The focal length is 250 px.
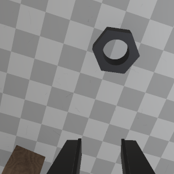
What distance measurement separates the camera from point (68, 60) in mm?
250

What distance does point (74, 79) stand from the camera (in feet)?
0.85

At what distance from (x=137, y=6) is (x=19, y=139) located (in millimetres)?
196

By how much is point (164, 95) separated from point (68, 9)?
132 millimetres

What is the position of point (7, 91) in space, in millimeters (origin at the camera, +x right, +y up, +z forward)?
(-85, -5, 268)

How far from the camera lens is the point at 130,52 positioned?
0.730ft

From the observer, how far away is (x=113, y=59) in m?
0.25

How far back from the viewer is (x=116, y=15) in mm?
230

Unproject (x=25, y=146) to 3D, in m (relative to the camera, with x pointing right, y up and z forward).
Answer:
(-0.071, -0.069, 0.294)

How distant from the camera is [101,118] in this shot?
27.4 centimetres

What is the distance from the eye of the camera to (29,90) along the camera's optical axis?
0.873 feet

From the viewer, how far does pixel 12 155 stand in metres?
0.28
